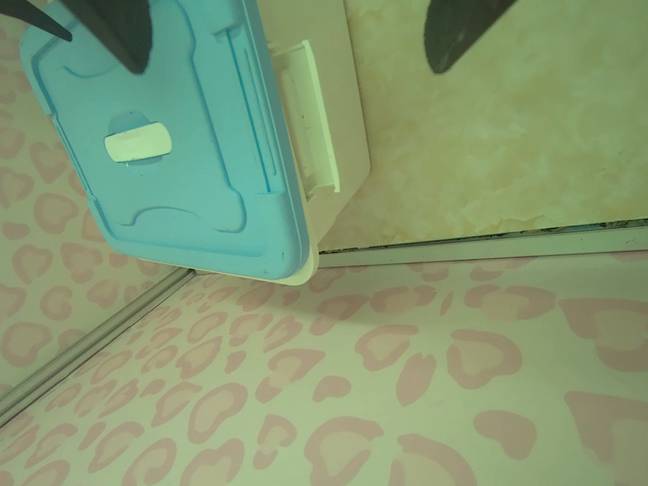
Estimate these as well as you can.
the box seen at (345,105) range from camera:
340 millimeters.
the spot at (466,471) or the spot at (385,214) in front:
The spot at (466,471).
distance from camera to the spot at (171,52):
240 millimeters.
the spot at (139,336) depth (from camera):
607 millimeters.
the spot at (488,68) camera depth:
312 millimeters.
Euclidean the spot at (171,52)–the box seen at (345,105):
161 millimeters.
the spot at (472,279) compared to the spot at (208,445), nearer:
The spot at (208,445).
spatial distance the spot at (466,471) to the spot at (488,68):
288 millimeters.
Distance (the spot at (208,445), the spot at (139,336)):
362 millimeters.
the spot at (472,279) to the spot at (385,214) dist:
116 millimeters.
